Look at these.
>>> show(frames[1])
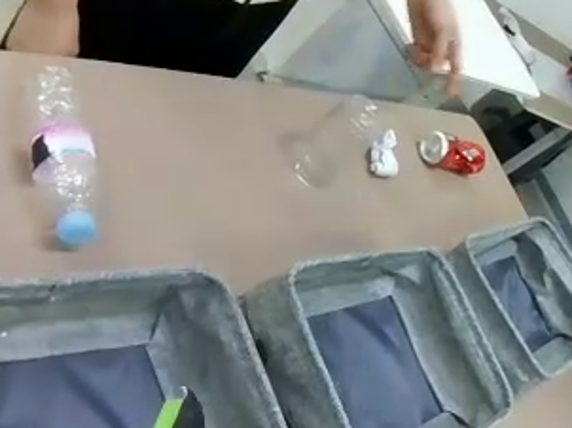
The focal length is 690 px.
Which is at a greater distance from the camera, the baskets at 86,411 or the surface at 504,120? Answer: surface at 504,120
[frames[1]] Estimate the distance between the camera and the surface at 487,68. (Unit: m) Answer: 1.518
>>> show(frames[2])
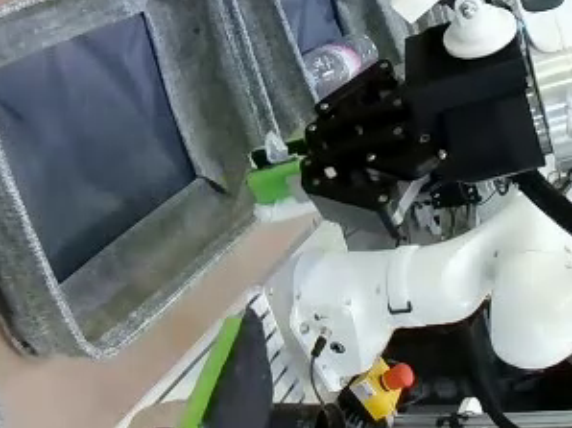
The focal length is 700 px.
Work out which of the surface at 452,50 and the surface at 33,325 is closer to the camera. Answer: surface at 452,50
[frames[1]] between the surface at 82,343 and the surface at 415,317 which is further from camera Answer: surface at 415,317
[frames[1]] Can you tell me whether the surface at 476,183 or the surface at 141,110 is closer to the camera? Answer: surface at 141,110
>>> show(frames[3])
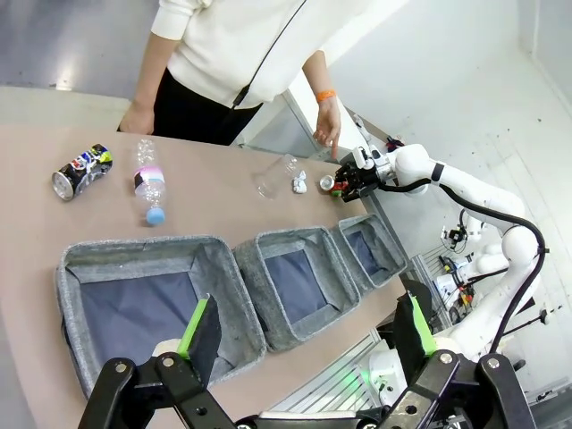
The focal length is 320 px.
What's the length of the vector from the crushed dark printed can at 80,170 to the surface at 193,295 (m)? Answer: 0.283
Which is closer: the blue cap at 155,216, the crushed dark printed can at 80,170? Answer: crushed dark printed can
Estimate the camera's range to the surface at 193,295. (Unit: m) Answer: 0.534
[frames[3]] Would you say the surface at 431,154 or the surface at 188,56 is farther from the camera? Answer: surface at 431,154
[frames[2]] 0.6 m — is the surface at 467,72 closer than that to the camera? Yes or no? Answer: Yes
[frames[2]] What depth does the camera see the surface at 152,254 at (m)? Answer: 0.568
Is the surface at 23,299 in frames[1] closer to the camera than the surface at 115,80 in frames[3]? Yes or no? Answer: Yes
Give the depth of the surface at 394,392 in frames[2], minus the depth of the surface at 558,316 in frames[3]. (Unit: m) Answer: -1.333
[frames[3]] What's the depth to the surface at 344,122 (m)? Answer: 1.697
